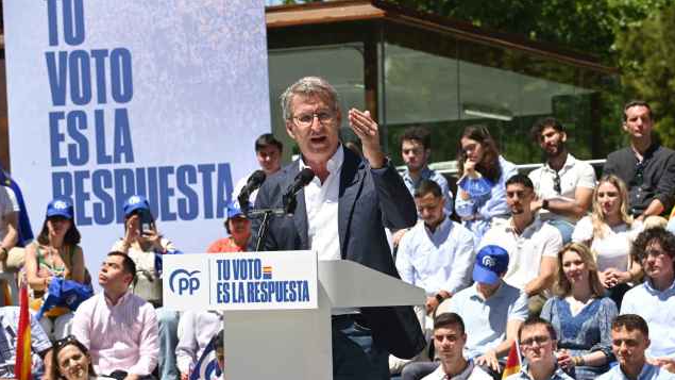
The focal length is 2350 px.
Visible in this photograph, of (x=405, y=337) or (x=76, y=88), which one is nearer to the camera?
(x=405, y=337)

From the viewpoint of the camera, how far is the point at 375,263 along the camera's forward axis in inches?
340

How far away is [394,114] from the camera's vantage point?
23.5 m

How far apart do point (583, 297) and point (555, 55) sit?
1209 centimetres

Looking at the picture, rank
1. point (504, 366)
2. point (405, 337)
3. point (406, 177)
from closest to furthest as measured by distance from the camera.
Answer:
1. point (405, 337)
2. point (504, 366)
3. point (406, 177)

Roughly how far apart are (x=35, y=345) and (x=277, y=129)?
6.68 metres

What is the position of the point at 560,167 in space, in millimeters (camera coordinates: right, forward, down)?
(1763, 18550, -176)

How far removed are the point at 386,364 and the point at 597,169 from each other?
573 inches

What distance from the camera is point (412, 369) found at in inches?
629

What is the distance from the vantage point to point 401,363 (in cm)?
1655

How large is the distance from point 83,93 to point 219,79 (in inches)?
46.6

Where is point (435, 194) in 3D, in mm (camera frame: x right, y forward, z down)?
(731, 17564, 32)

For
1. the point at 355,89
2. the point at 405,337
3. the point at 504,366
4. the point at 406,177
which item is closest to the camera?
the point at 405,337

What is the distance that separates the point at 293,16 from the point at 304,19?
170 millimetres

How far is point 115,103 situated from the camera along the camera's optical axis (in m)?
18.1

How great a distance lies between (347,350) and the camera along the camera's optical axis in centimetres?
848

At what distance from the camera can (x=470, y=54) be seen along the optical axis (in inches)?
1013

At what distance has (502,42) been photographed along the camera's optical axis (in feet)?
84.9

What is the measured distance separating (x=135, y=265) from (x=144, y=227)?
0.35 meters

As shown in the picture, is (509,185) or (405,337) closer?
(405,337)

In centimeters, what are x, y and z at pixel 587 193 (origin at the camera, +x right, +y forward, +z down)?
(193, 1816, 2)

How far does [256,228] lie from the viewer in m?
8.66
